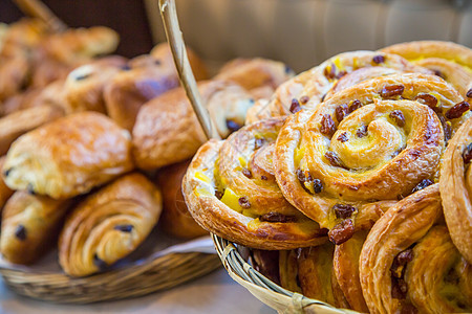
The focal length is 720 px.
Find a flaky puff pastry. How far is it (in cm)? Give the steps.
Position in the image: (329, 81)
Edges: (248, 112), (424, 68)
Apparent span = √((424 − 248)² + (112 − 68)²) = 181 px
Real span ≈ 11.5 cm
Depth = focal length × real span / apparent span = 720 × 11.5 / 181 = 45.7 cm
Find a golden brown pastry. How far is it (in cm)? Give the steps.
Position in the image: (366, 149)
Edges: (288, 199), (456, 92)
Apparent span = √((456 − 288)² + (199 − 92)²) = 199 px
Real span ≈ 10.6 cm
Depth = focal length × real span / apparent span = 720 × 10.6 / 199 = 38.4 cm
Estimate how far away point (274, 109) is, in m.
0.470
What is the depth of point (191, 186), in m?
0.426
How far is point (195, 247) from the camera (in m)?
0.539
